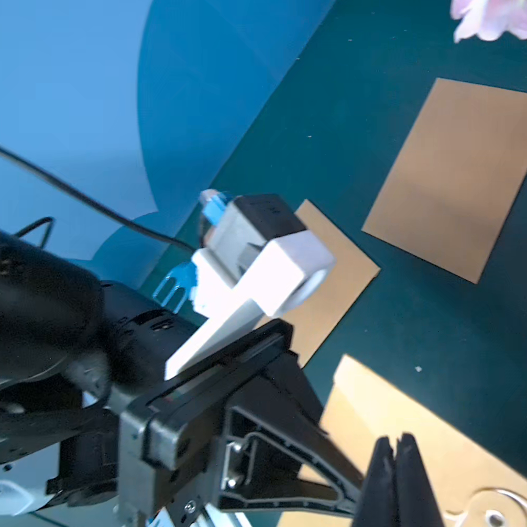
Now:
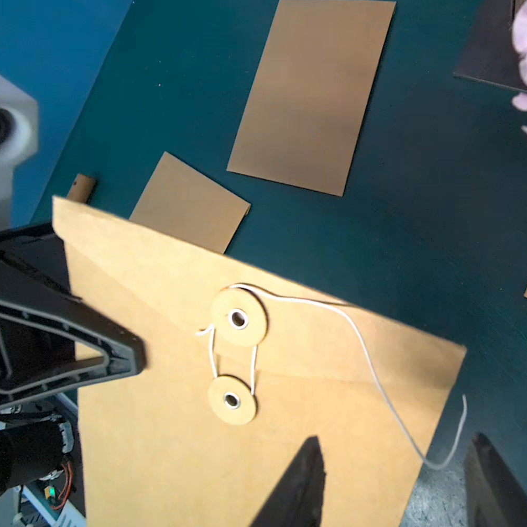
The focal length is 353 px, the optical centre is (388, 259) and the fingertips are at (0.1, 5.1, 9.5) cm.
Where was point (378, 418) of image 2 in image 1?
out of view
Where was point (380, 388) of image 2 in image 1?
out of view
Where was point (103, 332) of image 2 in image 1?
[344, 473]
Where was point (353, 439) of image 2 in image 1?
out of view
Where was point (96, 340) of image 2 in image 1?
[336, 479]
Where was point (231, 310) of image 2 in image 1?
[490, 510]
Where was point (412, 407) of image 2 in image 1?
out of view
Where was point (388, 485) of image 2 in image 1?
out of view
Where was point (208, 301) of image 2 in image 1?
[463, 490]
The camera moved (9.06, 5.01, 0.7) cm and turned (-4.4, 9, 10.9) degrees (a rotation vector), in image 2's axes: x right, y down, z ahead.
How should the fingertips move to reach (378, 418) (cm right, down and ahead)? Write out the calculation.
In image 1: out of view, so can't triangulate
Estimated depth ≈ 13.7 cm
Right of the camera ≈ -0.4 cm
Down from the camera ≈ 5.8 cm
From the fingertips = (right, down, depth) − fingertips = (-0.4, 5.8, 13.7) − (0.1, 5.1, 9.5) = (-0.5, 0.7, 4.2) cm
Would the fingertips close on that exact spot? no
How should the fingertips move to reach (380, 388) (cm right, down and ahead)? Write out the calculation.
In image 1: out of view, so can't triangulate
Estimated depth ≈ 13.2 cm
Right of the camera ≈ -0.3 cm
Down from the camera ≈ 4.5 cm
From the fingertips = (right, down, depth) − fingertips = (-0.3, 4.5, 13.2) − (0.1, 5.1, 9.5) = (-0.4, -0.6, 3.7) cm
Would the fingertips close on that exact spot? no
